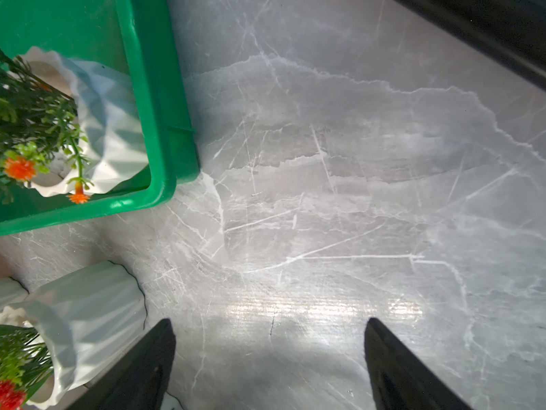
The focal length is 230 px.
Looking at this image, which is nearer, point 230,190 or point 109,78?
point 109,78

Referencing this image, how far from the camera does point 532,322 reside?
15.4 centimetres

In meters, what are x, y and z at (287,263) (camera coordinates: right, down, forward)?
(0.012, 0.046, 0.196)

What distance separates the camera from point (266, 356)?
0.21m

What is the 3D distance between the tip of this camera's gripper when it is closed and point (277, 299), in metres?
0.11

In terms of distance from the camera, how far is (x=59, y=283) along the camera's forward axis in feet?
0.68

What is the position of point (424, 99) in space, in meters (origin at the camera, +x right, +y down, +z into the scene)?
(0.100, -0.065, 0.152)

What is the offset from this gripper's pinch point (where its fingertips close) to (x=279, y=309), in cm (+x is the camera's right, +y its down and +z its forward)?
(0.7, 3.6, 10.7)

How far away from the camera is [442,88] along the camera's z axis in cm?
14.9

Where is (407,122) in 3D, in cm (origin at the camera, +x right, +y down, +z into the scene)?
(9.1, -5.2, 15.7)

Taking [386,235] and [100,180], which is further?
[386,235]

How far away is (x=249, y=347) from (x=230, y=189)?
139 mm

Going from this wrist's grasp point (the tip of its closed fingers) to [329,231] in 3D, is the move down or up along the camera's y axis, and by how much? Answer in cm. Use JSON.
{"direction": "up", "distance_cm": 2.9}

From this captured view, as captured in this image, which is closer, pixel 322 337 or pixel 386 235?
pixel 386 235

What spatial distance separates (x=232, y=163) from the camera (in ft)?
0.64

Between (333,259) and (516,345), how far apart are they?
0.13m

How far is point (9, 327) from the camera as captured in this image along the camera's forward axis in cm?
16.0

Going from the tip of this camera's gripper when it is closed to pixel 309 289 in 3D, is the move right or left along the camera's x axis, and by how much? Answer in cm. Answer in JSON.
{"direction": "right", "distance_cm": 3.1}

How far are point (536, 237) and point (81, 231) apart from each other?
0.40 meters

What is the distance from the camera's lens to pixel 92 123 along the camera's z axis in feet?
0.43

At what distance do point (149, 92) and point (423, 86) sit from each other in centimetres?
17.5

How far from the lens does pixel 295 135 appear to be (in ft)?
0.59

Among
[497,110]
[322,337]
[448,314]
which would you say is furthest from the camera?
[322,337]

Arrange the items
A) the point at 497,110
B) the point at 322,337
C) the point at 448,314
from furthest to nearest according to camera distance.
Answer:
1. the point at 322,337
2. the point at 448,314
3. the point at 497,110

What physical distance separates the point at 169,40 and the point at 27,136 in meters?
0.13

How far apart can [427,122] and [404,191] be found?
44mm

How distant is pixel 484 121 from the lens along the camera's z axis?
0.15m
